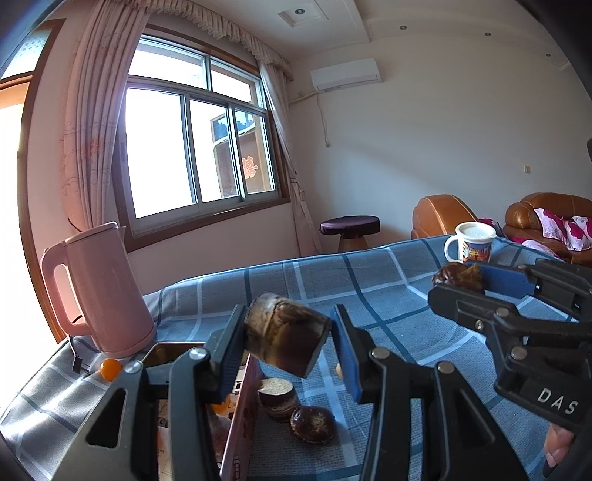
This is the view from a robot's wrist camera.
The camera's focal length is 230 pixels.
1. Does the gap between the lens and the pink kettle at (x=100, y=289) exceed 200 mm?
yes
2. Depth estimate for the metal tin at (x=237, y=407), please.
158 mm
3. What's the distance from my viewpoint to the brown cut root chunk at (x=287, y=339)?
94 mm
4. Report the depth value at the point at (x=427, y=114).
1783 mm
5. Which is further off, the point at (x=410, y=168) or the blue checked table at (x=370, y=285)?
the point at (x=410, y=168)
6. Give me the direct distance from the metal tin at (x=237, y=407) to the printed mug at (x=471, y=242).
474 mm
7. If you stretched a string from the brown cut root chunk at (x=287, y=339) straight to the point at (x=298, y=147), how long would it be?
2760 mm
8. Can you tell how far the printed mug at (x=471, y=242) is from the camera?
343 mm
